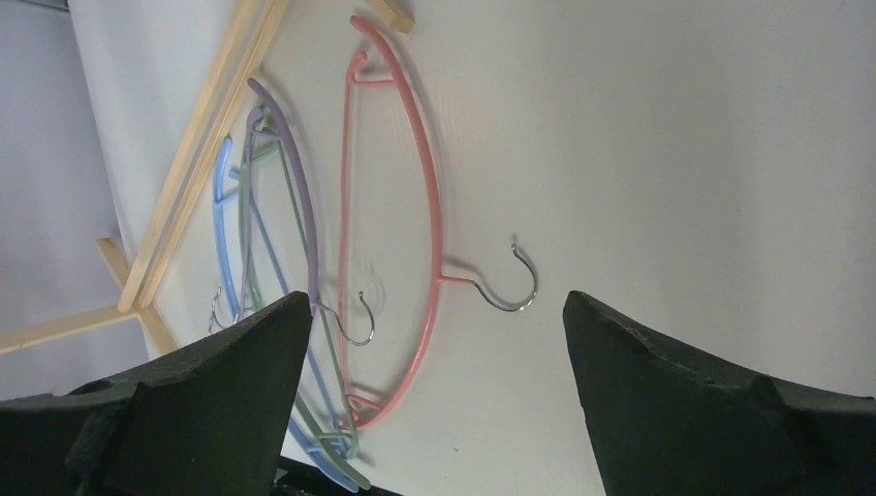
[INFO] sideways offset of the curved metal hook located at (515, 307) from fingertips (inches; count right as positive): 2.4
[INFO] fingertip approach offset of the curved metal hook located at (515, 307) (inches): 4.2
